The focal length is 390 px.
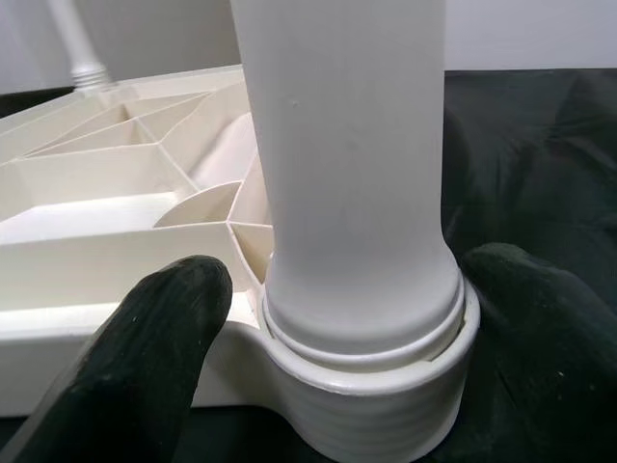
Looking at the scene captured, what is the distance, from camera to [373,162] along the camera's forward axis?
2.52 inches

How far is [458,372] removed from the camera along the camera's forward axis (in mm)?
82

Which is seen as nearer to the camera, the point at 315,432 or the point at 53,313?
the point at 315,432

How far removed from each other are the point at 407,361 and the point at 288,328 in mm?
25

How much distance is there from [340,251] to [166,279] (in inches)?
1.39

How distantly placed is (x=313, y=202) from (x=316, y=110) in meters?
0.01

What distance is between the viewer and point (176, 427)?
0.07 m

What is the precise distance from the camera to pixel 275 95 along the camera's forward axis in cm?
6.4

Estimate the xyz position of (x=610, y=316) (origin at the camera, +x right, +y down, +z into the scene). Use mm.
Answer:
(48, 15, 62)

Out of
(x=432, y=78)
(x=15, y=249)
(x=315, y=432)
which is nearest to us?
(x=432, y=78)

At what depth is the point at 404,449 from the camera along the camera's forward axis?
90 millimetres

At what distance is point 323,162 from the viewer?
0.06 metres

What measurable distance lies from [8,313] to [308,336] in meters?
0.13

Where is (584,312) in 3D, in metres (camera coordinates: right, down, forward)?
(0.045, 0.014, 0.063)

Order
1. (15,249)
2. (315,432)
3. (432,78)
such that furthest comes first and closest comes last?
1. (15,249)
2. (315,432)
3. (432,78)

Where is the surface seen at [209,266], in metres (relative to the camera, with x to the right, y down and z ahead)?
(-0.022, 0.009, 0.088)

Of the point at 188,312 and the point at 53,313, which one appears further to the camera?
the point at 53,313

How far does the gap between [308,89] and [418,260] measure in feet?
0.12

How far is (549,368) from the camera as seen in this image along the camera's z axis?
6.6cm

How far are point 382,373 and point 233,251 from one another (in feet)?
0.23

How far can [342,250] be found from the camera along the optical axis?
7.0cm

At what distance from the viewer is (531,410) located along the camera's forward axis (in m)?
0.07
